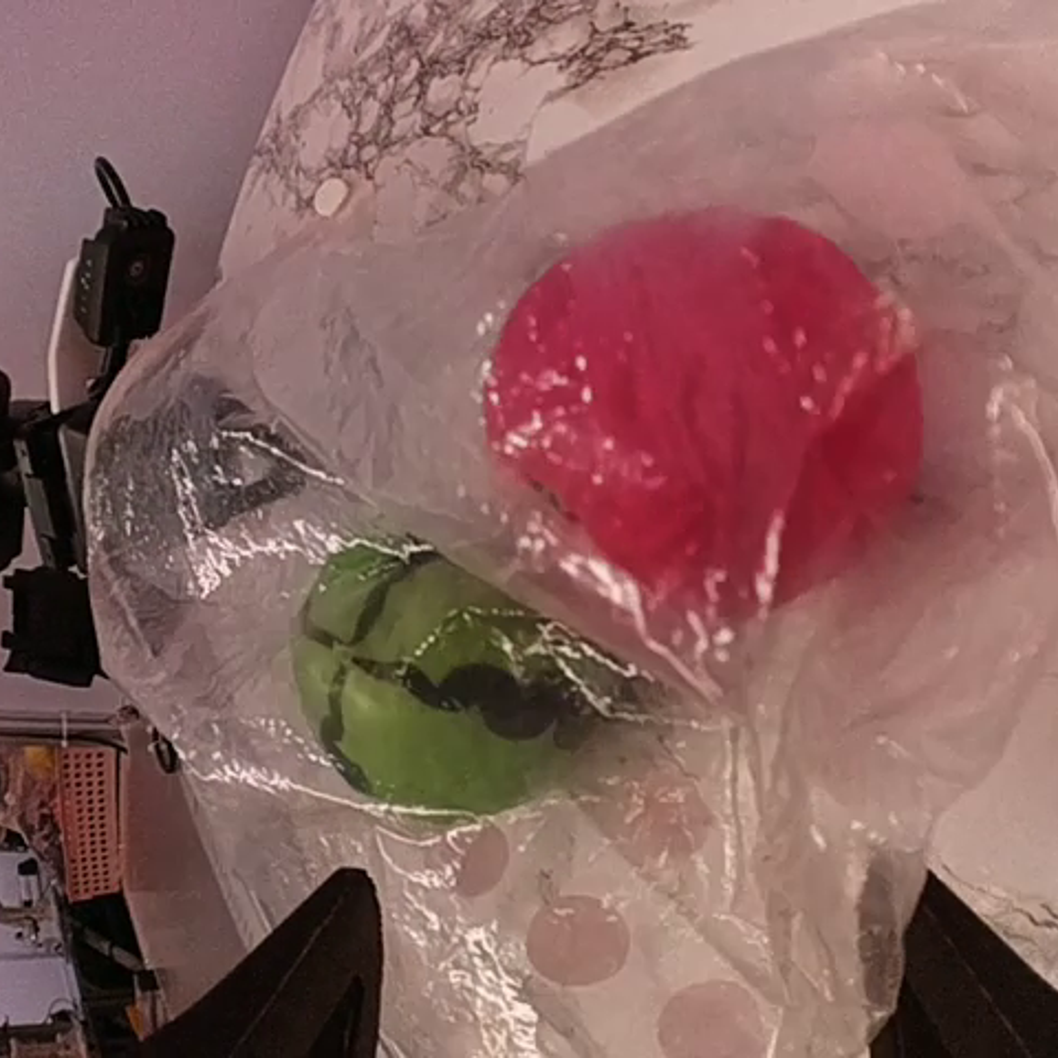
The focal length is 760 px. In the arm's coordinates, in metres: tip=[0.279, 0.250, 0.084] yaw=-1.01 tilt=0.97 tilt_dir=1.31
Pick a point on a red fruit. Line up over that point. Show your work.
Red fruit: pixel (704, 395)
Spot straight below the gripper: (858, 818)
Offset right in the picture ~ 0.003 m
Offset up in the picture ~ 0.075 m
Picture right, in the arm's axes = (cos(yaw), sin(yaw)) = (cos(-1.01), sin(-1.01)) = (0.532, -0.847)
Picture up, in the arm's axes = (-sin(yaw), cos(yaw)) = (0.847, 0.532)
Move = offset right * picture right + offset up * picture up = 0.003 * (0.532, -0.847) + 0.075 * (0.847, 0.532) = (0.065, 0.037) m
Goal = tip + move = (0.279, 0.250) + (0.065, 0.037) = (0.344, 0.287) m
Distance to move = sqrt(0.065**2 + 0.037**2) = 0.075 m
Already lined up (within 0.02 m)? 0.075 >= 0.02, so no
